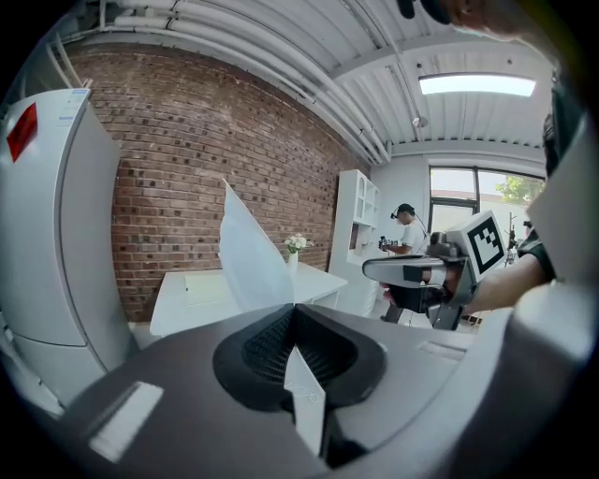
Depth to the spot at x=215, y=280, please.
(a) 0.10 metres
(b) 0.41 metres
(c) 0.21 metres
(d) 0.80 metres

(d)

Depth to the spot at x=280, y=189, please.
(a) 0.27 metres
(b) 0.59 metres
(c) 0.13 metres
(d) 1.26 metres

(d)

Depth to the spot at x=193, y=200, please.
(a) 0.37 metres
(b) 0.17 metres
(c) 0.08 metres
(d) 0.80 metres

(d)

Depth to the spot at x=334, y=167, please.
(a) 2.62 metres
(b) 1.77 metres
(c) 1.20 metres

(b)

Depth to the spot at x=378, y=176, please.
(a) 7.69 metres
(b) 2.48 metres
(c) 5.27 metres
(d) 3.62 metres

(b)

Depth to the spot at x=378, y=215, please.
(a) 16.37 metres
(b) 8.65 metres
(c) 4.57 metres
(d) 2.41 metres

(d)

